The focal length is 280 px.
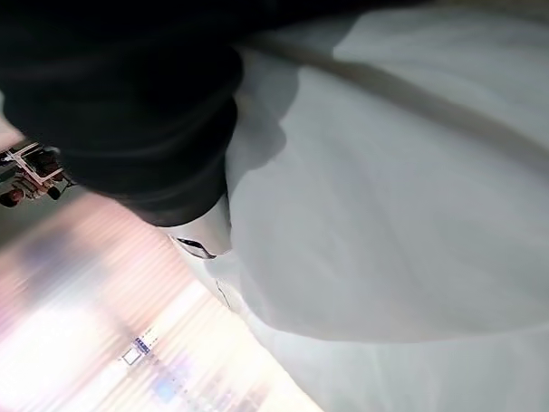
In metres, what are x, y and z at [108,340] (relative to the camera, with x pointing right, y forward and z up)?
(-0.829, 1.363, -0.669)

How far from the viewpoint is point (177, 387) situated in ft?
4.270

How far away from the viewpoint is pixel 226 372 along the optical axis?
4.468ft

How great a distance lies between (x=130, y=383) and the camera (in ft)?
4.214

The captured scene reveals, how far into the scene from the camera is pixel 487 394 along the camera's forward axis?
0.654ft

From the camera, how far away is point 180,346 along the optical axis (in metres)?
1.392

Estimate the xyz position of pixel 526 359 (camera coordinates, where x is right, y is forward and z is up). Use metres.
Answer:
(0.156, 0.179, -0.095)

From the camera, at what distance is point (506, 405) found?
0.191m

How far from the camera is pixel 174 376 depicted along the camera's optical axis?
132.3 cm

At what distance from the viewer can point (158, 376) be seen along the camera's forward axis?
1.315 meters

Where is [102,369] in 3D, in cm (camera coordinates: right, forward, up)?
(-82.0, 129.6, -78.4)

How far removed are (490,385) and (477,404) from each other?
2.0 centimetres

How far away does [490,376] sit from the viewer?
0.638ft
